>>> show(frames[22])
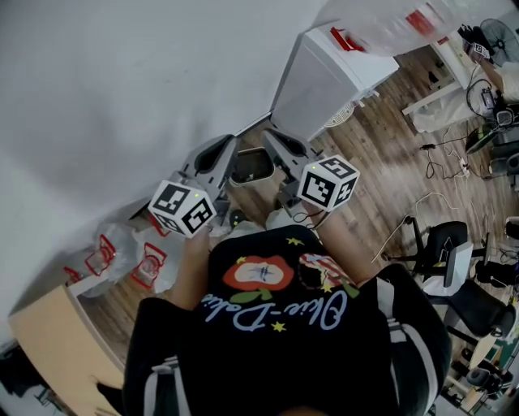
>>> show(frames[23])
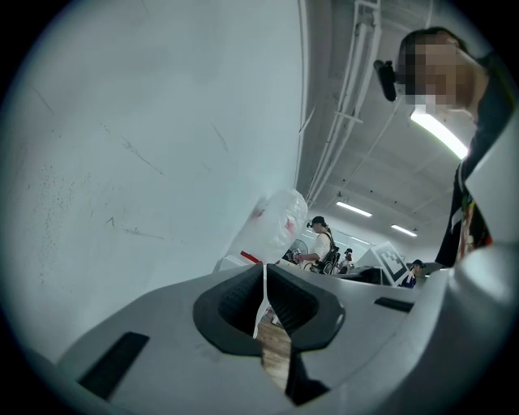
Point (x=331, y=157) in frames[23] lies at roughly 187.4 centimeters from the camera.
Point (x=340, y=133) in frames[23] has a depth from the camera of 138.1 centimeters.
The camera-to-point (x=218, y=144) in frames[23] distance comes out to 28.7 centimeters.
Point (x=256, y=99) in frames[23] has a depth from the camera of 33.3 centimeters.
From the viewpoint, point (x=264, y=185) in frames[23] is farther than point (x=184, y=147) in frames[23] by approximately 51.7 centimeters.
